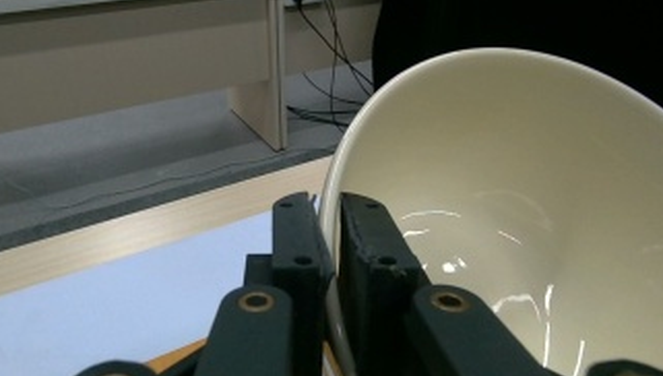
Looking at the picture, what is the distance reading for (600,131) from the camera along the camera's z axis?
12.4 cm

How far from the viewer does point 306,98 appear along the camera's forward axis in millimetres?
2411

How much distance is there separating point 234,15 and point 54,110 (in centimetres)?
69.3

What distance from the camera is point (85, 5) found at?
1298 millimetres

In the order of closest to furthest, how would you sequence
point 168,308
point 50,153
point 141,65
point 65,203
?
point 168,308
point 141,65
point 65,203
point 50,153

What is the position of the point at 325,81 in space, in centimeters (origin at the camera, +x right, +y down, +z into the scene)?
(-4.1, -58.7, 250.0)

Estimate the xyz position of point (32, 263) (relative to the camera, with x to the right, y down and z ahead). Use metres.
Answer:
(-0.288, 0.072, 0.401)

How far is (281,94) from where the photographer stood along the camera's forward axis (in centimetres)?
185.4

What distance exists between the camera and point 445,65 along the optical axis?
0.359ft

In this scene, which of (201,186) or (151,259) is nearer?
(151,259)

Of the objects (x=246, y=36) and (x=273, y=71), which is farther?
(x=273, y=71)

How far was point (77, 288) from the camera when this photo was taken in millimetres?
354

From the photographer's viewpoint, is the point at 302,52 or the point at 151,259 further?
the point at 302,52

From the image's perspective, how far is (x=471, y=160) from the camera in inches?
5.18

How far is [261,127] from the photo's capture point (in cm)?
206.6

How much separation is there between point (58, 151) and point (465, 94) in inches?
88.00

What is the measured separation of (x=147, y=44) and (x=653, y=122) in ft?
5.20

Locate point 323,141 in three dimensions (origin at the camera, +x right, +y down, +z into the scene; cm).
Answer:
(-4.3, -21.1, 205.9)

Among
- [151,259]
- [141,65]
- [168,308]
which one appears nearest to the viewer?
[168,308]

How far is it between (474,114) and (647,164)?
0.143 feet

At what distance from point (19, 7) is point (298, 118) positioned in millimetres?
1302

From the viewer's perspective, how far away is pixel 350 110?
2317mm

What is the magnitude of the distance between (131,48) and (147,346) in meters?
1.37
